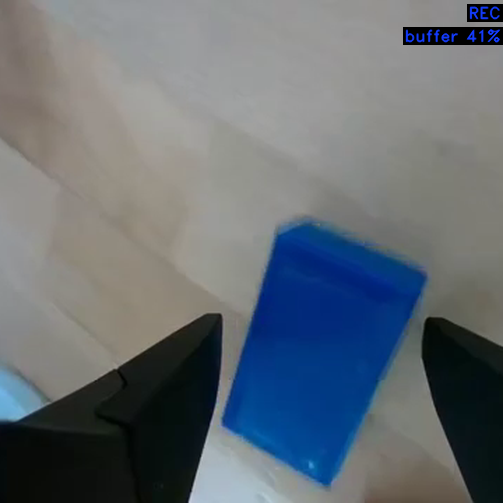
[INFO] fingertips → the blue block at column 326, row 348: 0.006 m
